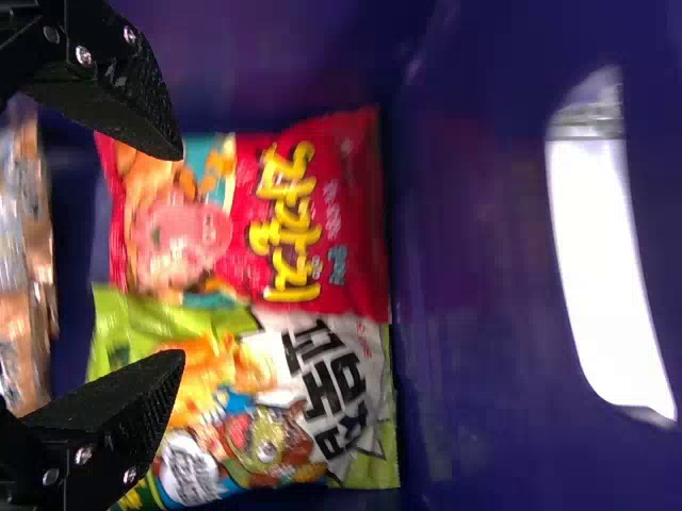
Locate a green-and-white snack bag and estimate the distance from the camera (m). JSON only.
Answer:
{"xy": [310, 416], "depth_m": 0.314}

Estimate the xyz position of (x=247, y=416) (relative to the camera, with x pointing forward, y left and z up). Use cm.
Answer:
(30.4, 7.1, -11.9)

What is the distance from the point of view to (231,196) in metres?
0.33

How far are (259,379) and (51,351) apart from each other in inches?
7.35

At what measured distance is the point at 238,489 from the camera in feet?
0.98

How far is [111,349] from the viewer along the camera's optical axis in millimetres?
319

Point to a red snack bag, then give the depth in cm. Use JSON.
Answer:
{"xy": [319, 214], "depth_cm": 32.9}

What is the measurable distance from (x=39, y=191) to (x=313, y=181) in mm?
232

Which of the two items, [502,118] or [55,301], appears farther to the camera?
[55,301]

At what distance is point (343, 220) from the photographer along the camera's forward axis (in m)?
0.33

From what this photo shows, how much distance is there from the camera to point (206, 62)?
289 millimetres

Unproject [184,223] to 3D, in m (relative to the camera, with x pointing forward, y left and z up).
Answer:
(0.330, 0.127, 0.024)

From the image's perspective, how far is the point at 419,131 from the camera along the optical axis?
0.970 ft

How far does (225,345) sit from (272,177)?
0.445ft

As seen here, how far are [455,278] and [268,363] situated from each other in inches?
6.25

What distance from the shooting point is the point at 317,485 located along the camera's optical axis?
1.086 feet

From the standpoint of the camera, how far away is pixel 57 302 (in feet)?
1.16

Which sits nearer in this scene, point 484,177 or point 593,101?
point 593,101

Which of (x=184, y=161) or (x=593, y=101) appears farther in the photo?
(x=184, y=161)
